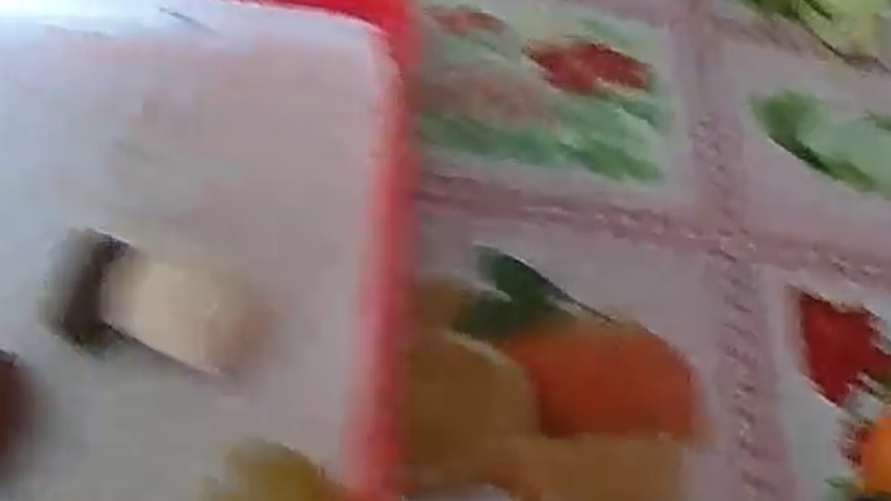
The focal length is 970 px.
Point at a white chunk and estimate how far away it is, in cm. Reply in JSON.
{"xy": [190, 313], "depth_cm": 19.3}
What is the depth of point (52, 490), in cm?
17.9
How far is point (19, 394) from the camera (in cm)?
17.9
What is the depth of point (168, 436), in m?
0.19
